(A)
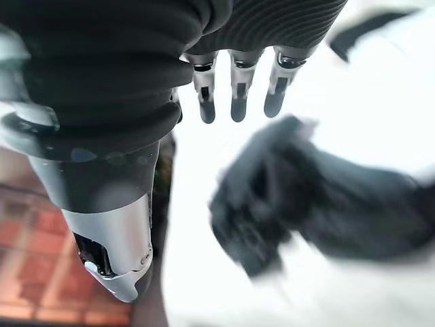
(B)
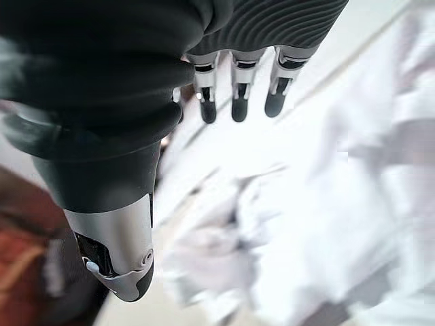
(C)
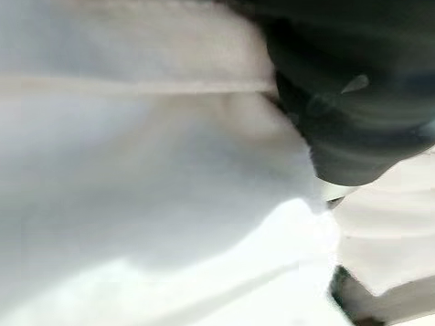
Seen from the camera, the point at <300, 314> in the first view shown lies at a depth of three hundred sixty-six millimetres.
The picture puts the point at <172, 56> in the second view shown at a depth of sixty millimetres.
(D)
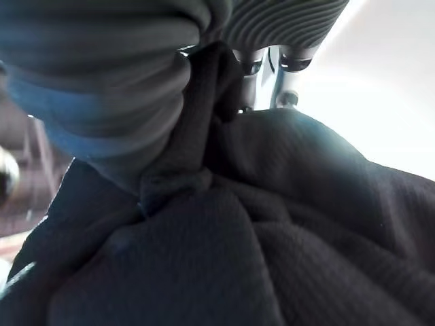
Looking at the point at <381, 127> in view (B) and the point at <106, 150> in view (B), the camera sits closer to the point at <106, 150> in view (B).
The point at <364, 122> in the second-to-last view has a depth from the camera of seventy-six millimetres.
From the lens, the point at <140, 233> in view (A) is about eighty-eight millimetres away.
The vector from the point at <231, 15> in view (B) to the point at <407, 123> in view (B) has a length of two hundred sixty-six millimetres.
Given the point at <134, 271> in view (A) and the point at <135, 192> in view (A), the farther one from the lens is the point at <134, 271> in view (A).
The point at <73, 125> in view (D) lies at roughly sixty-six millimetres from the camera.
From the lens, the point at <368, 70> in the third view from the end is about three hundred twenty-nine millimetres away.
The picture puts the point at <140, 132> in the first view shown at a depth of sixty-two millimetres.
